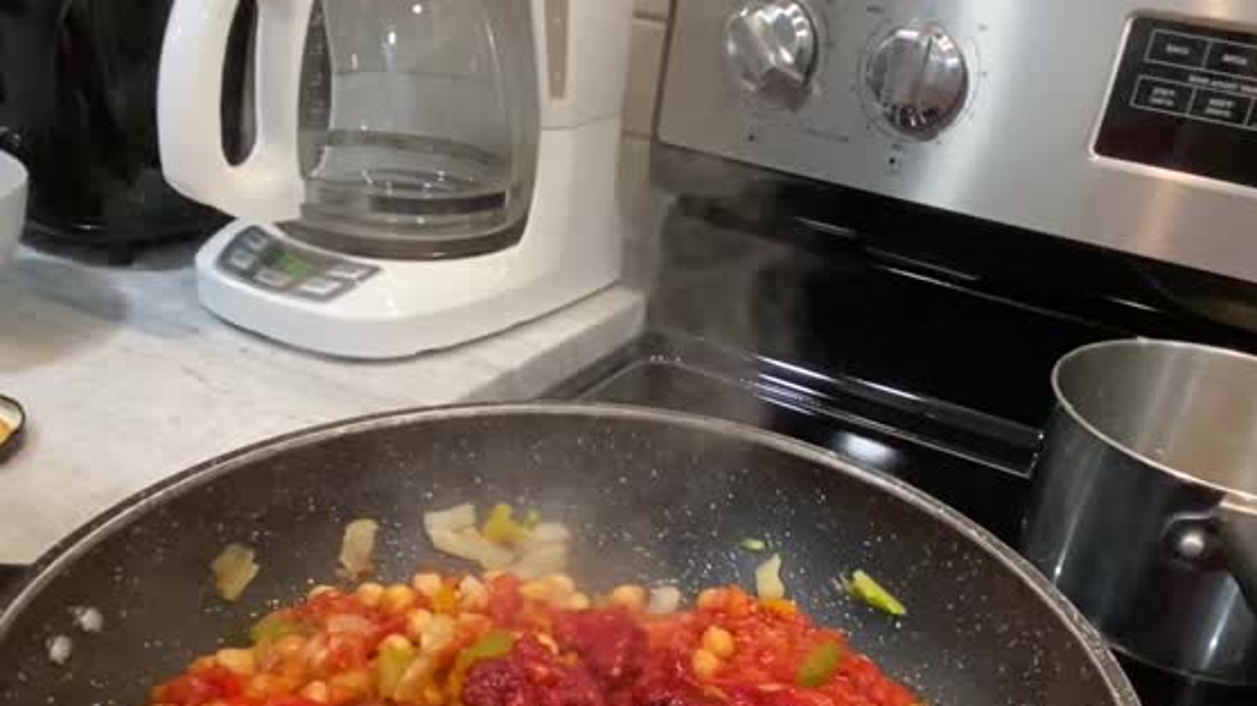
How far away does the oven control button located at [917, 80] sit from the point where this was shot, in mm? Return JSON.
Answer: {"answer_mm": 923}
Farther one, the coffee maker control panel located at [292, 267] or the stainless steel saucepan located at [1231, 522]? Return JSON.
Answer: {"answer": "coffee maker control panel"}
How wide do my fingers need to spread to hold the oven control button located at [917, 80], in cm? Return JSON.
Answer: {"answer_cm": 5.2}
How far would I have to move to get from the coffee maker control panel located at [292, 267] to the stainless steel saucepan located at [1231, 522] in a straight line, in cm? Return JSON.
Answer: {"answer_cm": 48.5}
